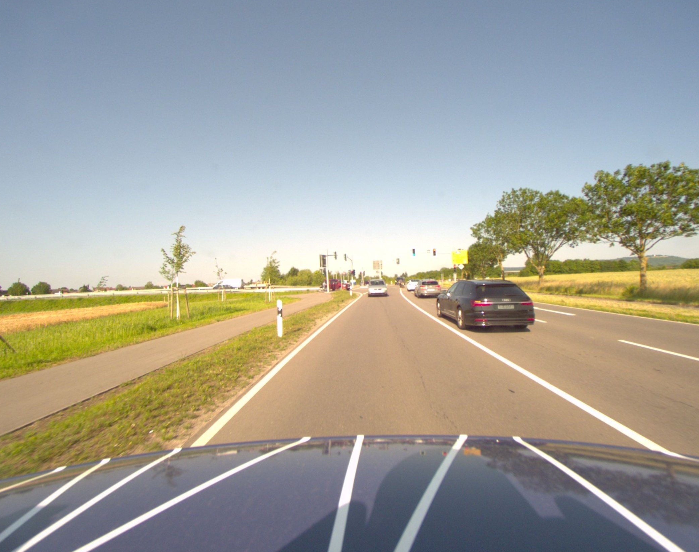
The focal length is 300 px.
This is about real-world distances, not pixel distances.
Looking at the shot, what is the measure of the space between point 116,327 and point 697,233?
35.3 m

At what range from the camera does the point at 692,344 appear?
661cm

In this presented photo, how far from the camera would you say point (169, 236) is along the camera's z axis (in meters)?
15.8

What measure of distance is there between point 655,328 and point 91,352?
16.9 m

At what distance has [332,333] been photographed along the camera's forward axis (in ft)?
31.7

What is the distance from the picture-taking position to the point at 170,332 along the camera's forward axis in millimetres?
12293

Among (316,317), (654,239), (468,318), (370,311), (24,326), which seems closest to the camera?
(468,318)

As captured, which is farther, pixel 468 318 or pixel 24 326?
pixel 24 326

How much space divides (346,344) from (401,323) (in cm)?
375

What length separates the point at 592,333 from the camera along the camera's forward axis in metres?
8.17

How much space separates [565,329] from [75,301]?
65.2m

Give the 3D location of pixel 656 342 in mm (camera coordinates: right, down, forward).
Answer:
(7341, 1588, 6972)

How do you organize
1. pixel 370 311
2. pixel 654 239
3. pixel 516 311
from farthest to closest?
1. pixel 654 239
2. pixel 370 311
3. pixel 516 311

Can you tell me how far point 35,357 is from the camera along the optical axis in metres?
8.59

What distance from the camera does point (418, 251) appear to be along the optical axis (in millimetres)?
46787

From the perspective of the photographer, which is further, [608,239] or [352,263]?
[352,263]

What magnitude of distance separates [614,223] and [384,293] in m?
17.3

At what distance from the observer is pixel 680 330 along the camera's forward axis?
844 centimetres

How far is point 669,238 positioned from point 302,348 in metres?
26.5

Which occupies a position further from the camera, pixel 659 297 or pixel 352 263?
pixel 352 263

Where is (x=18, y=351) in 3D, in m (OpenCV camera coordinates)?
(-9.49, 2.17, 9.06)

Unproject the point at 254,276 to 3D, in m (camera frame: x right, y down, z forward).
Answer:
(-24.67, 0.28, 80.19)

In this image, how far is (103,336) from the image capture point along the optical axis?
11.5 m
